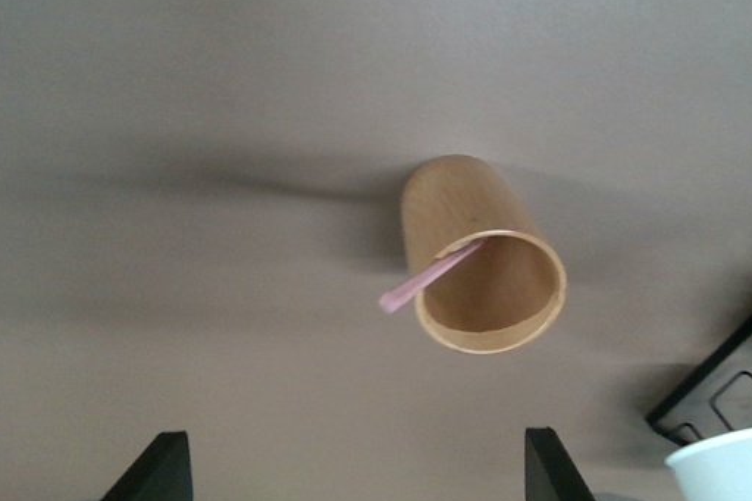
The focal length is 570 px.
What sign is the tan wooden holder cup at (500,298)'s horizontal offset from centre if leftward counts as positive, negative or positive?
Options: positive | negative
negative
If the tan wooden holder cup at (500,298) were slid sideways to the farther side edge of the photo, which edge would it reach, right or left?
Options: right | left
left
